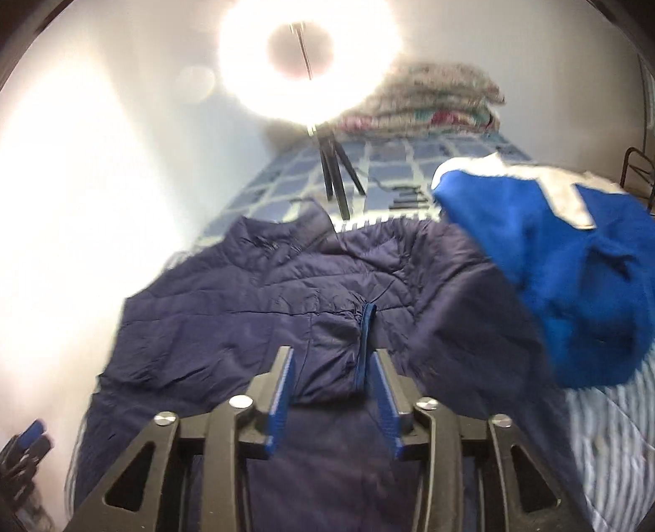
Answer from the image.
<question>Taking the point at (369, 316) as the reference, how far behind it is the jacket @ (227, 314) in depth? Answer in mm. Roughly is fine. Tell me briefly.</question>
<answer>Something like 77 millimeters.</answer>
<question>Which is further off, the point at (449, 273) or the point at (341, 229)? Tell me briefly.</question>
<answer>The point at (341, 229) is more distant.</answer>
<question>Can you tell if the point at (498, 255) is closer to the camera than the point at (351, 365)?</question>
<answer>yes</answer>
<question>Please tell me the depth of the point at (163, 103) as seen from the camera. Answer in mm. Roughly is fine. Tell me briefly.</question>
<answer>The point at (163, 103) sits about 535 millimeters away.</answer>
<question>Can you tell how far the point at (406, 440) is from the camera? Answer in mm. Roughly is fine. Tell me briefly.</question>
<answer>Roughly 64 millimeters from the viewpoint.</answer>
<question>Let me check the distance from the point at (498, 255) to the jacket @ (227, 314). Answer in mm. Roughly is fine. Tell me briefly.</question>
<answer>Roughly 340 millimeters.</answer>
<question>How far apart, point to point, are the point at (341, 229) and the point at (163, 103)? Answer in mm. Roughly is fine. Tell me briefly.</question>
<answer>649 millimeters or so.</answer>
